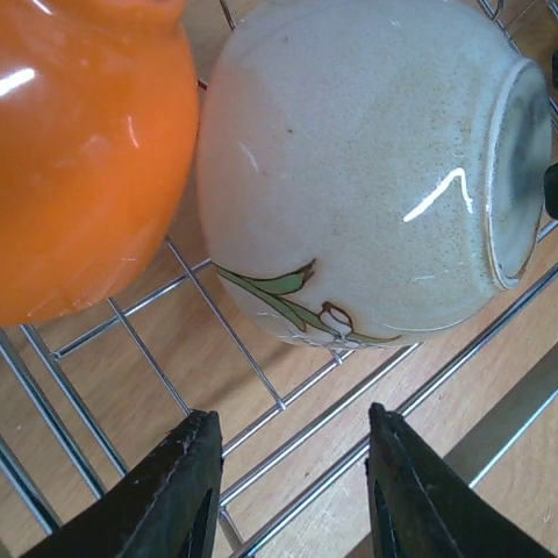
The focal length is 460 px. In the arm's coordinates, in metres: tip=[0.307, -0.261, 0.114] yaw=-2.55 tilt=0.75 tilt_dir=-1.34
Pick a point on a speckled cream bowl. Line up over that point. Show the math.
Speckled cream bowl: at (364, 174)
Spot straight below the gripper: (217, 410)
Offset right in the image ≈ 0.012 m
Offset up in the image ≈ 0.056 m
Image right, in the arm's axes = (cos(yaw), sin(yaw)) = (cos(-2.55), sin(-2.55)) = (-0.830, -0.558)
Image up, in the arm's axes = (-sin(yaw), cos(yaw)) = (0.558, -0.830)
Move = offset right · image right + offset up · image up = 0.012 · (-0.830, -0.558) + 0.056 · (0.558, -0.830) = (0.021, -0.053) m
New position = tip + move = (0.307, -0.261) + (0.021, -0.053) = (0.328, -0.314) m
Distance to move = √(0.021² + (-0.053)²) = 0.057 m
Lined up already (within 0.02 m)? 0.057 ≥ 0.02, so no
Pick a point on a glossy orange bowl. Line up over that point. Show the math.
Glossy orange bowl: at (40, 152)
Spot straight below the gripper: (217, 410)
Offset right in the image ≈ -0.051 m
Offset up in the image ≈ 0.048 m
Image right, in the arm's axes = (cos(yaw), sin(yaw)) = (cos(-2.55), sin(-2.55)) = (-0.830, -0.558)
Image up, in the arm's axes = (-sin(yaw), cos(yaw)) = (0.558, -0.830)
Move = offset right · image right + offset up · image up = -0.051 · (-0.830, -0.558) + 0.048 · (0.558, -0.830) = (0.069, -0.011) m
New position = tip + move = (0.307, -0.261) + (0.069, -0.011) = (0.376, -0.272) m
Distance to move = √(0.069² + (-0.011)²) = 0.070 m
Lined up already (within 0.02 m)? 0.070 ≥ 0.02, so no
